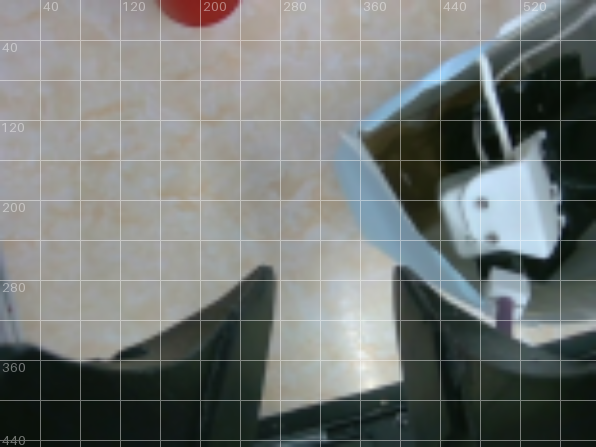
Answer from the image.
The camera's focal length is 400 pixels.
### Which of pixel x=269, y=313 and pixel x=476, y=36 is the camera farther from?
Pixel x=476, y=36

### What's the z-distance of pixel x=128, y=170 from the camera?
Approximately 46.6 cm

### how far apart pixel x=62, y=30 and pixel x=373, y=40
Approximately 35.2 cm

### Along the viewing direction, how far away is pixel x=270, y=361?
Approximately 45.2 cm

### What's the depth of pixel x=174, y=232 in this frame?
Approximately 46.1 cm

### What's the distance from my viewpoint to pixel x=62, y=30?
Approximately 47.4 cm

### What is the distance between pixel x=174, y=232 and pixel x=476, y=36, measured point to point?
Approximately 40.7 cm

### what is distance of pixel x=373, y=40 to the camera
Approximately 44.8 cm

